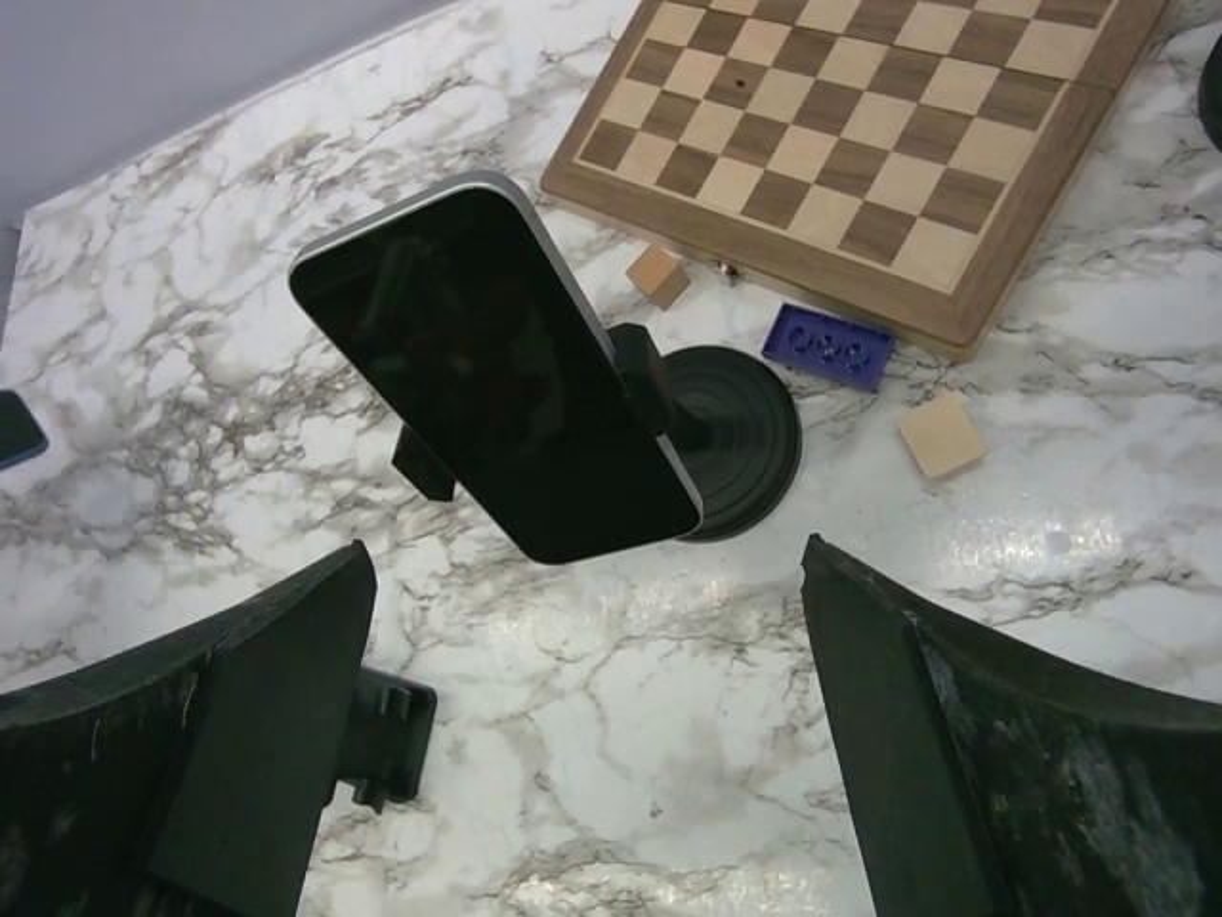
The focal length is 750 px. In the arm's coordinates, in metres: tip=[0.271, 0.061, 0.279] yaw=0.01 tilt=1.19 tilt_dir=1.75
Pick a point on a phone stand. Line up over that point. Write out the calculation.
Phone stand: pixel (722, 409)
Where the gripper would land: (816, 633)
Gap right in the image ≈ -0.037 m
Gap up in the image ≈ 0.119 m
Image right, in the arm's axes = (cos(yaw), sin(yaw)) = (cos(0.01), sin(0.01)) = (1.000, 0.010)
Image up, in the arm's axes = (-sin(yaw), cos(yaw)) = (-0.010, 1.000)
Move = gap right × image right + gap up × image up = -0.037 × (1.000, 0.010) + 0.119 × (-0.010, 1.000) = (-0.038, 0.119) m
New position = tip + move = (0.271, 0.061) + (-0.038, 0.119) = (0.233, 0.180) m
Length of the move = √((-0.038)² + 0.119²) = 0.125 m
Already lined up (within 0.02 m)? 0.125 ≥ 0.02, so no
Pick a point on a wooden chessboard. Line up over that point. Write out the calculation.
Wooden chessboard: pixel (871, 153)
Where the gripper would land: (816, 633)
Gap right in the image ≈ 0.057 m
Gap up in the image ≈ 0.247 m
Image right, in the arm's axes = (cos(yaw), sin(yaw)) = (cos(0.01), sin(0.01)) = (1.000, 0.010)
Image up, in the arm's axes = (-sin(yaw), cos(yaw)) = (-0.010, 1.000)
Move = gap right × image right + gap up × image up = 0.057 × (1.000, 0.010) + 0.247 × (-0.010, 1.000) = (0.055, 0.248) m
New position = tip + move = (0.271, 0.061) + (0.055, 0.248) = (0.326, 0.309) m
Length of the move = √(0.055² + 0.248²) = 0.254 m
Already lined up (within 0.02 m)? 0.254 ≥ 0.02, so no
